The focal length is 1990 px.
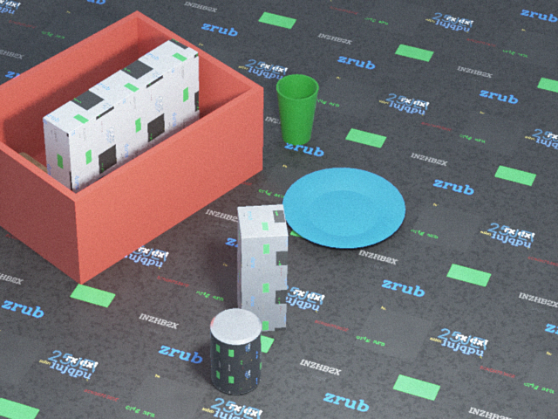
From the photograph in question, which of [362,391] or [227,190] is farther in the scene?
[227,190]

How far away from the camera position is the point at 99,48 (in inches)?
130.51

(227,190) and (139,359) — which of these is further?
(227,190)

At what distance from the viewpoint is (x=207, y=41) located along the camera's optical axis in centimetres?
358.4

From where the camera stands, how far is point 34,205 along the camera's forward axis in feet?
10.109

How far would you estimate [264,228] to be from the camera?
9.544 ft

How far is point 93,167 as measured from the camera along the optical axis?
3149 mm

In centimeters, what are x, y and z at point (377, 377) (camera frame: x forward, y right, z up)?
(295.2, 14.7, -24.9)

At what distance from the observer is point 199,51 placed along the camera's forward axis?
3.275 m

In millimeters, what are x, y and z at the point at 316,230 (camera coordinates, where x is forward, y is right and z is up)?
(3188, 59, -33)

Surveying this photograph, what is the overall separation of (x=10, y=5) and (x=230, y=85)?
612 millimetres

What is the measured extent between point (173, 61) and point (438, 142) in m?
0.487

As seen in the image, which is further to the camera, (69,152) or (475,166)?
(475,166)

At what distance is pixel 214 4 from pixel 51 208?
0.763m

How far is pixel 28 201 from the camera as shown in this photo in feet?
10.135

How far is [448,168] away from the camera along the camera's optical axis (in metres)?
3.321

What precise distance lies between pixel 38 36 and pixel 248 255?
864 millimetres
